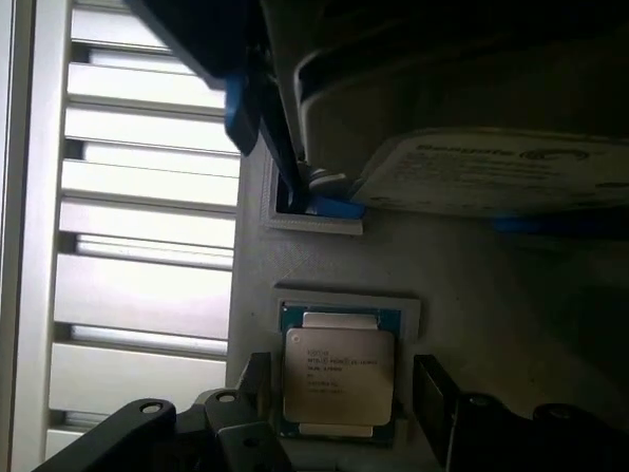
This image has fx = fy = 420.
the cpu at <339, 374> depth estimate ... 16 centimeters
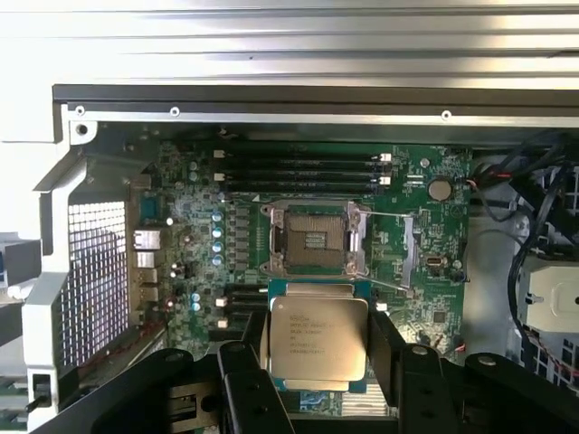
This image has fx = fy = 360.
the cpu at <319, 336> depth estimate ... 15 centimeters
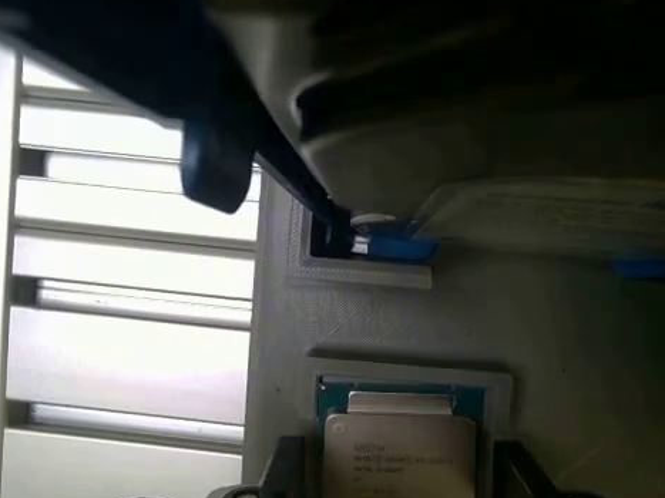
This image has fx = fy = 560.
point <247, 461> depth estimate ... 17 centimeters
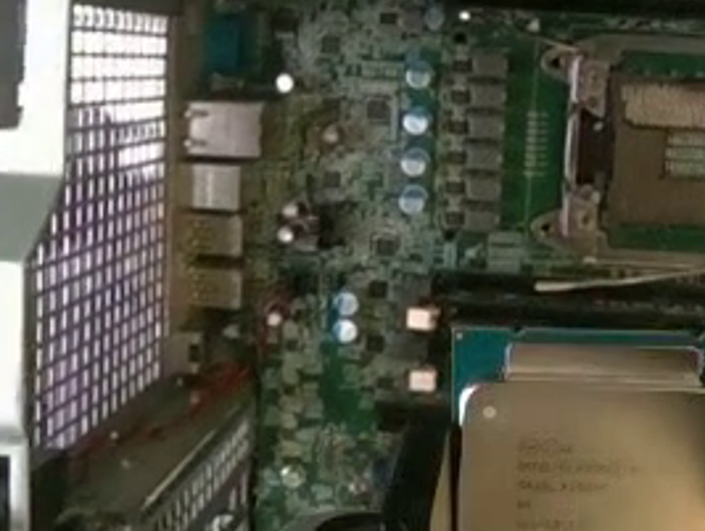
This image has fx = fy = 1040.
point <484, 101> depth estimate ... 34 centimeters
